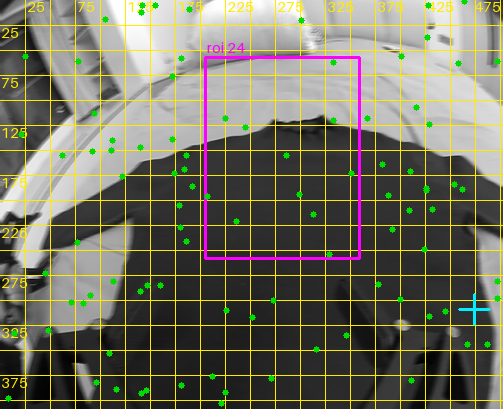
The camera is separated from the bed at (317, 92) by 50cm.
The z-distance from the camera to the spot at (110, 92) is 163cm.
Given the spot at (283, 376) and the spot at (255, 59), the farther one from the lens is the spot at (255, 59).
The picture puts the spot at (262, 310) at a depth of 19cm.
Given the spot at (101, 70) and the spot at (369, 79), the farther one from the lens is the spot at (101, 70).
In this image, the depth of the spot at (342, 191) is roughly 26cm.
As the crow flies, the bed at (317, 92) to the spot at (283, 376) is 60cm.
